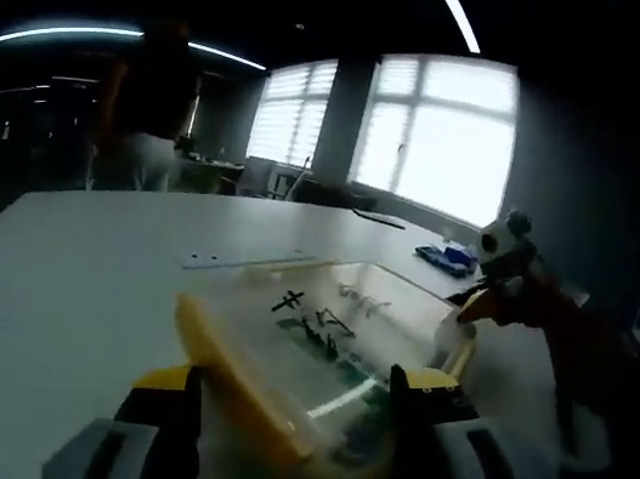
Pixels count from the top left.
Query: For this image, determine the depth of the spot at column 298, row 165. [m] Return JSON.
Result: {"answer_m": 3.46}
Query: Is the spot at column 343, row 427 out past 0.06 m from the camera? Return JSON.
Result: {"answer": true}
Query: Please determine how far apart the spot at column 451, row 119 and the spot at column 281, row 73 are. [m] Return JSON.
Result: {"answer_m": 3.04}
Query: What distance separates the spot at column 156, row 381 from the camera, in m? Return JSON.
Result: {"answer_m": 0.08}
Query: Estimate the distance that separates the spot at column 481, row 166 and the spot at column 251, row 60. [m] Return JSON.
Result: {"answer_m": 3.97}
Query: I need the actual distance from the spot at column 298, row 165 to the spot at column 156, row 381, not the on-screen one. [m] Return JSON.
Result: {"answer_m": 3.56}
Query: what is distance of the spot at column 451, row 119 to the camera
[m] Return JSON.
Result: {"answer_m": 2.06}
